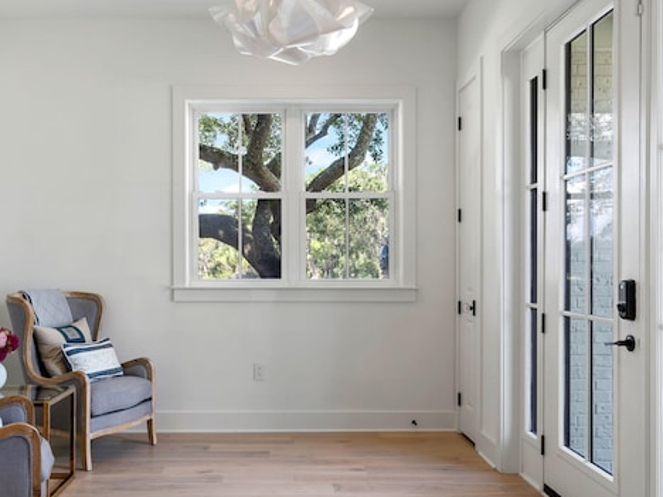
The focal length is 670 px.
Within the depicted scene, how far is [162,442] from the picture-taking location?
14.3 ft

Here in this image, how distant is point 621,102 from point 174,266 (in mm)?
3043

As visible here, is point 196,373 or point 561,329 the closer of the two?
point 561,329

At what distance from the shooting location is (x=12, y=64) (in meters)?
4.60

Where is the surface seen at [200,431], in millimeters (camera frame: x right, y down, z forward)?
(-908, 1267, 4618)

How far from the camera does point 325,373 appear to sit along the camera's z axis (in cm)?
470

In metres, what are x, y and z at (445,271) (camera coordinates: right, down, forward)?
(0.80, 0.16, 4.75)

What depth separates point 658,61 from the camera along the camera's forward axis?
8.04 ft

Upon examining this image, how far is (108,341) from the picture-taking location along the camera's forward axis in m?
4.31

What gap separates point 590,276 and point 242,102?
276cm

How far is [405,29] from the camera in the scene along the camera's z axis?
15.7ft

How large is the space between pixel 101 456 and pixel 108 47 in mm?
2740

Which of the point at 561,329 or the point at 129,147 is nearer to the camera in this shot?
the point at 561,329

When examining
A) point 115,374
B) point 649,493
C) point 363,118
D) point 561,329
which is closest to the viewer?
point 649,493

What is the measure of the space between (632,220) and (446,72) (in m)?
2.48

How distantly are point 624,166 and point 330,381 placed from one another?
105 inches

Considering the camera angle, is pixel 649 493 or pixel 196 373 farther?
pixel 196 373

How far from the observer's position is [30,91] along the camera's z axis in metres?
4.60

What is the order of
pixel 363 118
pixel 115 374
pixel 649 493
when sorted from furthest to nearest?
pixel 363 118
pixel 115 374
pixel 649 493

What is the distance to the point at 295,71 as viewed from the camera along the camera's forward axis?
15.4 feet

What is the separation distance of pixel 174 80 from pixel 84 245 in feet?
4.30

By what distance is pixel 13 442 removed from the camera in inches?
95.6

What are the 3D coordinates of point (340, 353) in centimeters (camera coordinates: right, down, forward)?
(6, 74, 472)
